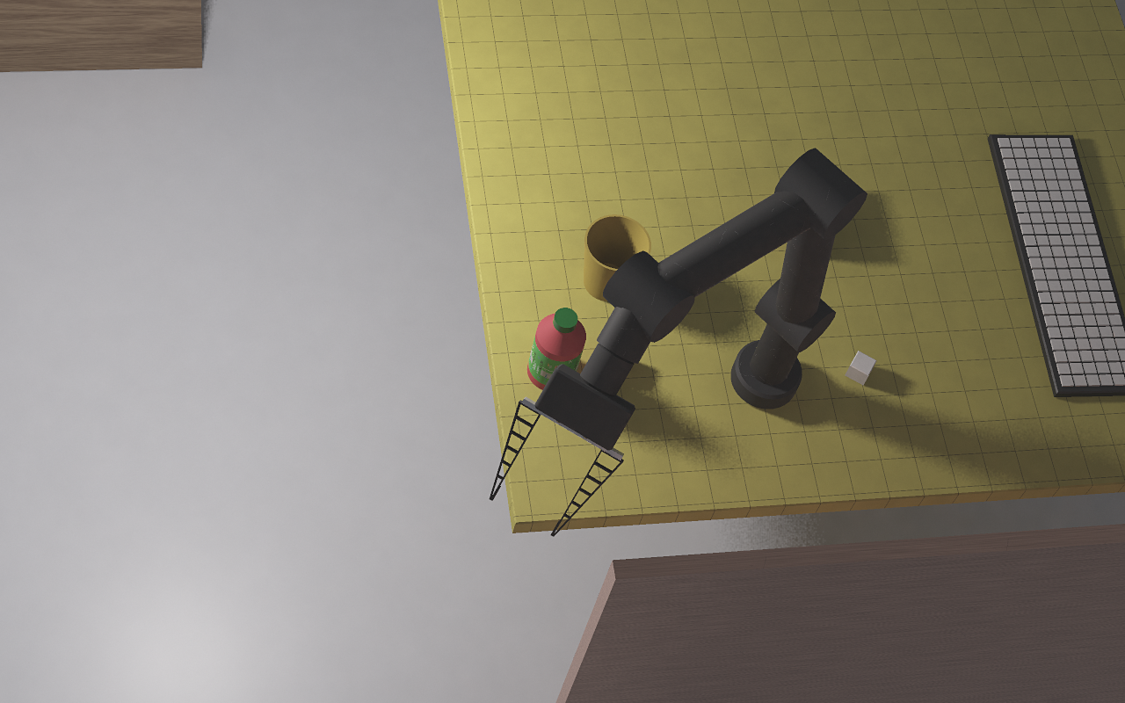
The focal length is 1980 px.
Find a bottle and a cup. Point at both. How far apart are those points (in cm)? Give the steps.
Bottle: pixel (555, 345), depth ≈ 249.2 cm
Cup: pixel (610, 250), depth ≈ 266.6 cm
Difference across the image ≈ 14.9 cm
Depth difference = 266.6 − 249.2 = 17.4 cm
Total distance = √(difference across the image² + depth difference²) = √(14.9² + 17.4²) = 22.9 cm
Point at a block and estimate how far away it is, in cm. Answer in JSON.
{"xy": [860, 367], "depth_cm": 263.1}
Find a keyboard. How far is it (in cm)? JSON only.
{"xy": [1063, 263], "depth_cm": 278.3}
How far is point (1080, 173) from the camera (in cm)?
287.5
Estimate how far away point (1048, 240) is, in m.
2.804
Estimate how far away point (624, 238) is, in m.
2.644
